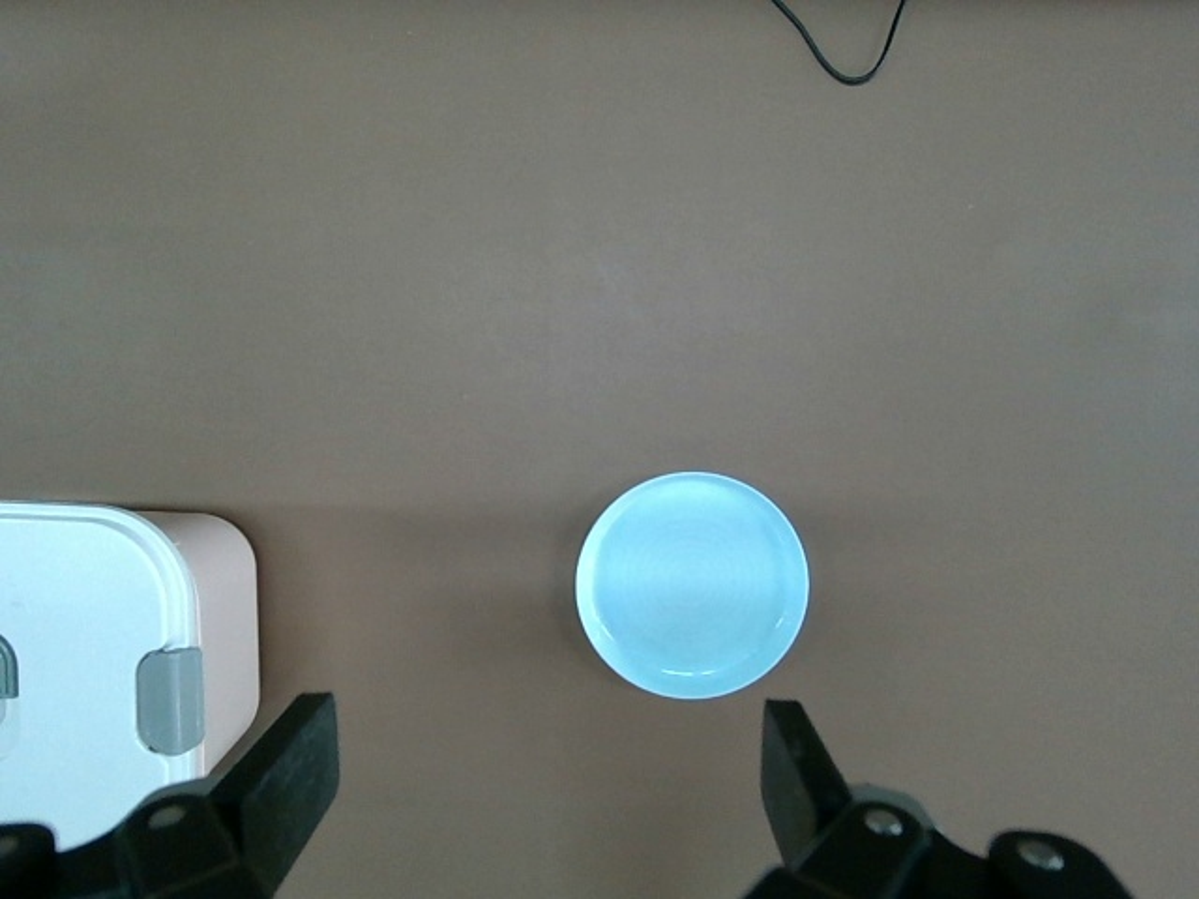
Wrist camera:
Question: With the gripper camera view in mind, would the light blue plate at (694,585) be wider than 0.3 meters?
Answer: nope

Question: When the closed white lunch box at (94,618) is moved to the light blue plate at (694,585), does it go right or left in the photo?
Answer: right

